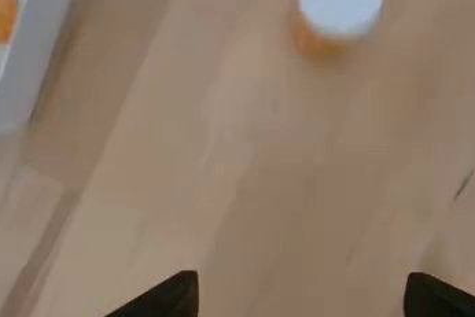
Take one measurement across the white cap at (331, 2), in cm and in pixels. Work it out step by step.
Actual span: about 4.7 cm
Edge pixels: (299, 2), (380, 2)
Span in pixels = 380 - 299 = 81 px
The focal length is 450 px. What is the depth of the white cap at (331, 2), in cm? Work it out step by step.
Distance from the camera = focal length * actual span / span in pixels = 450 * 4.7 / 81 = 26.1 cm
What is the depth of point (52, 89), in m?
0.301
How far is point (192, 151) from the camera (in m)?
0.312
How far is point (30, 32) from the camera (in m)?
0.251
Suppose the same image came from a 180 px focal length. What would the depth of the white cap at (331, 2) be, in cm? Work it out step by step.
Distance from the camera = focal length * actual span / span in pixels = 180 * 4.7 / 81 = 10.4 cm
